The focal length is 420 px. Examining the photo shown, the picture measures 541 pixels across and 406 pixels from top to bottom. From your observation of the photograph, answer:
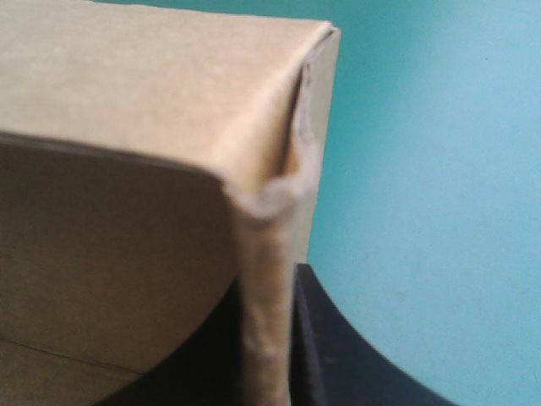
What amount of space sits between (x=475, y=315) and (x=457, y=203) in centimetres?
7.0

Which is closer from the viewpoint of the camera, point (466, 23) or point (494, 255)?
point (494, 255)

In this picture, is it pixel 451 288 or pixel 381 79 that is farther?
pixel 381 79

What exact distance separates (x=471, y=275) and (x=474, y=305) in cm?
1.7

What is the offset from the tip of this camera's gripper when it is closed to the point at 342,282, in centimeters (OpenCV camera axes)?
(4.1, 2.4, 11.8)

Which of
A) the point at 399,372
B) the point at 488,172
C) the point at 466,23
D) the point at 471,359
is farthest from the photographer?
the point at 466,23

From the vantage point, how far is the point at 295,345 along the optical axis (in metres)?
0.092

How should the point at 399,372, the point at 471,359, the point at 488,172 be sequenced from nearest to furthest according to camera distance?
the point at 399,372, the point at 471,359, the point at 488,172

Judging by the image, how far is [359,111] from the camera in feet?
1.018

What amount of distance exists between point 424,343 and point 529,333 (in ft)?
0.179

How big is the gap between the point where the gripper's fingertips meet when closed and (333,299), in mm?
122

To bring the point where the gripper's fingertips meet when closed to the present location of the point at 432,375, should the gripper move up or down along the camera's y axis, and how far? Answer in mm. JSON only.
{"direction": "down", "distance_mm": 64}

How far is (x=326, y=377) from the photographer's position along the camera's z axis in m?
0.067

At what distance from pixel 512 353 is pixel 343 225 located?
0.108 m

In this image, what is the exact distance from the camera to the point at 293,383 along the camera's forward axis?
9.6 centimetres

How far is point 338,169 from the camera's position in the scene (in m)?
0.283

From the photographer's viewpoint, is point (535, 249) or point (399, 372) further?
point (535, 249)

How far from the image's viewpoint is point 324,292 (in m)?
0.101

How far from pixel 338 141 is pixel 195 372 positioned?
0.244 meters

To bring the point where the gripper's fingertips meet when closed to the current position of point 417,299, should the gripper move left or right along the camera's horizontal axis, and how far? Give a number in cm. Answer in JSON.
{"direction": "right", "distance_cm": 8.0}

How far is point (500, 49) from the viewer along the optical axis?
1.100ft

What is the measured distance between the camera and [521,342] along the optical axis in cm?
21.6

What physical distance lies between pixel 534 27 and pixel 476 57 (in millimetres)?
65

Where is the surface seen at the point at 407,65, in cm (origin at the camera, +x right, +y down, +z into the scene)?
(10.9, -9.3, 33.3)

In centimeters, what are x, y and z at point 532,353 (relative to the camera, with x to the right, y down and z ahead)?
(13.3, 8.6, 21.3)

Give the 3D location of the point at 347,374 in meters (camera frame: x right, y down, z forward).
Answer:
(0.013, 0.031, 0.068)

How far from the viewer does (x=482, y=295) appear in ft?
0.757
